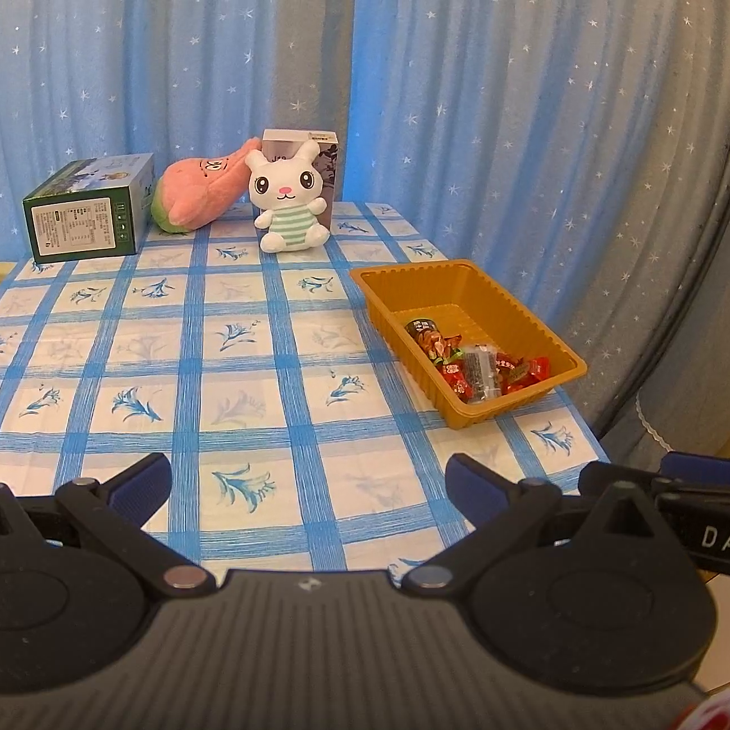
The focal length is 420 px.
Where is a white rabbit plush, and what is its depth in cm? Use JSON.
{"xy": [287, 188], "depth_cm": 64.4}
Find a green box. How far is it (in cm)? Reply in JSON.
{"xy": [90, 211], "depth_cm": 60.7}
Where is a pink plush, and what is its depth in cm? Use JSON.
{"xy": [194, 191], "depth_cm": 68.6}
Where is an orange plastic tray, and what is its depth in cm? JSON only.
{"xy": [449, 292], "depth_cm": 61.9}
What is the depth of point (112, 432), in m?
0.397
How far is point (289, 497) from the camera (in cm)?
36.4
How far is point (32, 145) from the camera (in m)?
0.872
